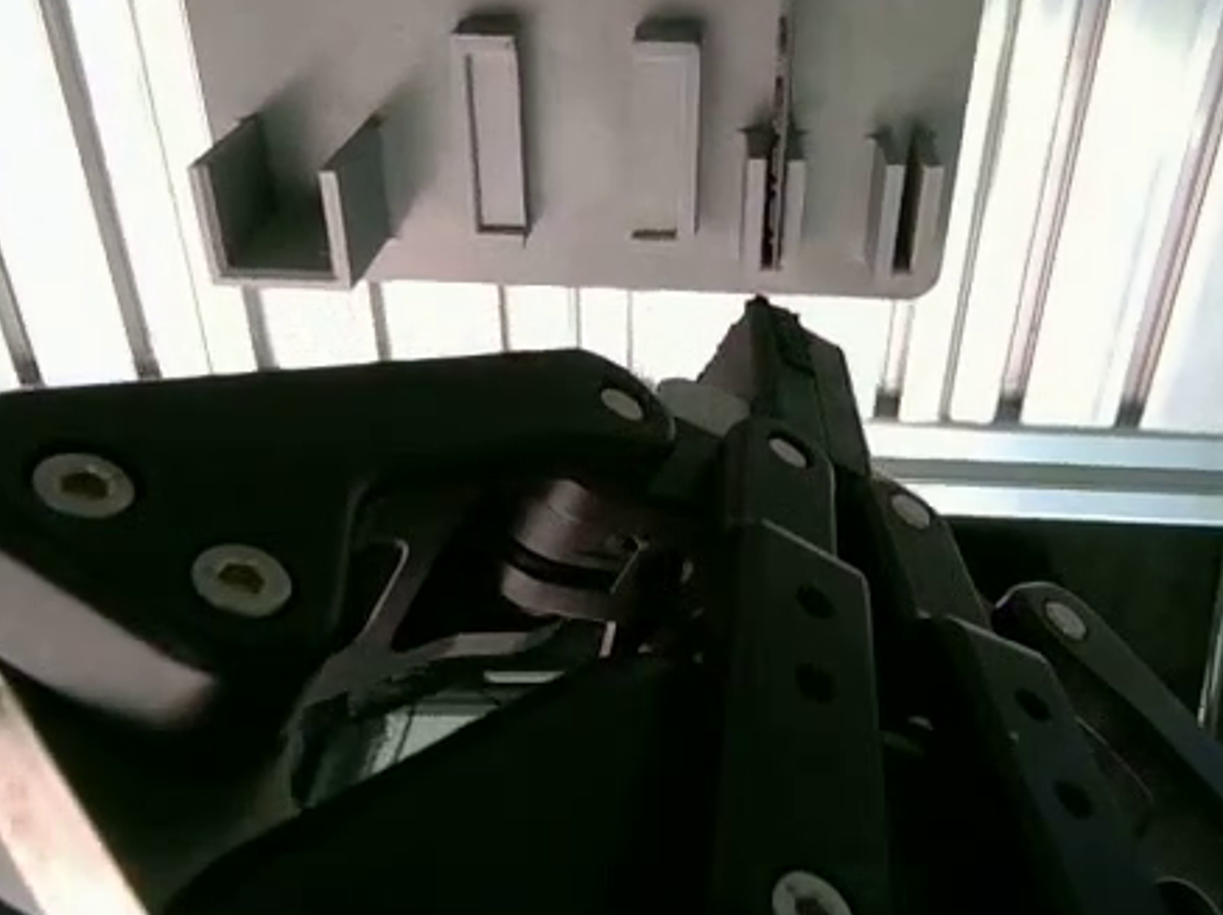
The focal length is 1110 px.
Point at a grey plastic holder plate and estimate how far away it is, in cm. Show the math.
Pixel: (485, 57)
Edges: (194, 43), (972, 43)
Size in the image = 972 - 194 = 778 px
Real size ≈ 20.7 cm
Distance from the camera = focal length * real size / size in the image = 1110 * 20.7 / 778 = 29.5 cm
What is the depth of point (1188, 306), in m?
0.34
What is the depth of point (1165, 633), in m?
1.47
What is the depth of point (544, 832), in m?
0.07
